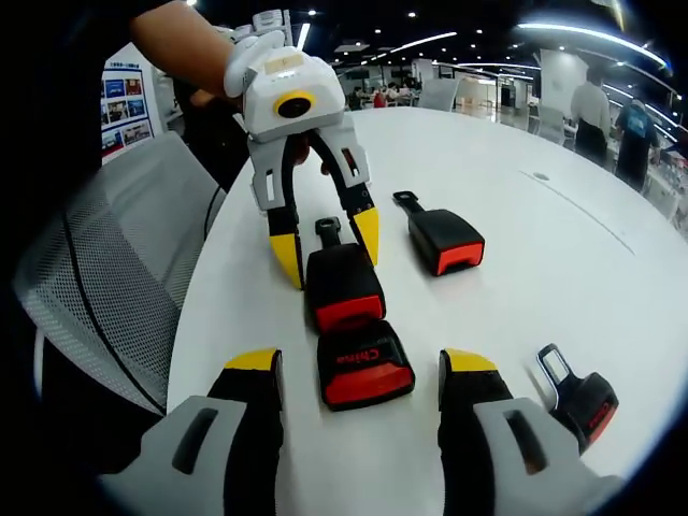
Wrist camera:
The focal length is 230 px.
I'd like the distance from the camera to the surface at (502, 183). Answer: 13.2 in.
Which is closer to where the photo was taken from, the surface at (251, 229) or the surface at (318, 404)? Answer: The surface at (318, 404).
Find the distance between the surface at (471, 384) and the surface at (318, 404). Answer: 3.8 in.
Which sits further from the lens, the surface at (471, 384) or the surface at (384, 192)? Answer: The surface at (384, 192).
The surface at (384, 192) from the surface at (363, 324), distance? Answer: 9.6 in.
Of the two, the surface at (363, 324) and the surface at (343, 213), which is closest to the camera? Answer: The surface at (363, 324).
